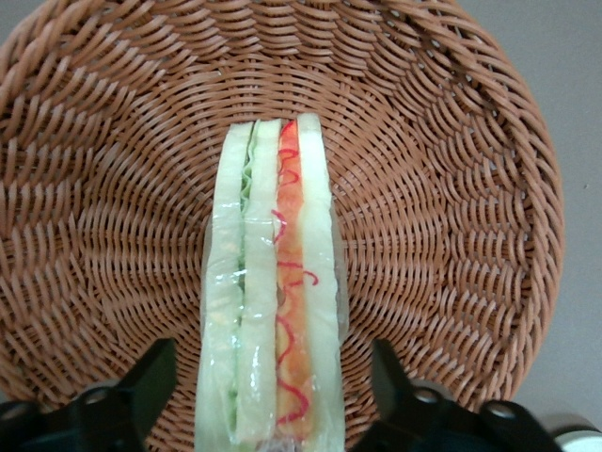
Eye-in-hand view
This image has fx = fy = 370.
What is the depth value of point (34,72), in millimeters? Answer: 161 millimeters
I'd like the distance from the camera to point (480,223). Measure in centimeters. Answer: 19.9 centimeters
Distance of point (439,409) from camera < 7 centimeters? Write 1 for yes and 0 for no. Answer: 0
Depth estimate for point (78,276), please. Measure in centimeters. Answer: 21.6 centimeters
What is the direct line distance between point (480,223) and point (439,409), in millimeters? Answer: 126 millimeters
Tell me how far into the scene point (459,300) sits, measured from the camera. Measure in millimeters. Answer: 212 millimeters
